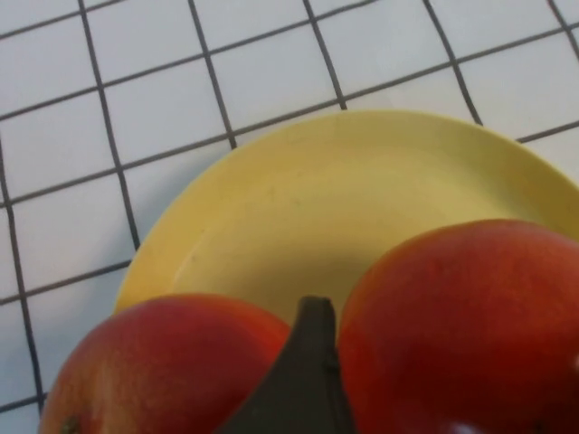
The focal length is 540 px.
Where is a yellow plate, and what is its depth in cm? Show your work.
Location: (288, 219)
Opposite edges: (127, 274), (530, 153)
Span in the image = sqrt((530 - 127)**2 + (274 - 153)**2) = 421 px
Actual span ~ 15.3 cm
Depth = focal length * actual span / span in the image = 540 * 15.3 / 421 = 19.6 cm
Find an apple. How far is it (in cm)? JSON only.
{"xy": [459, 338], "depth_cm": 10.7}
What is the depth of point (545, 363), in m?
0.102
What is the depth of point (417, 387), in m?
0.108
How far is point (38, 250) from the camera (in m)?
0.227
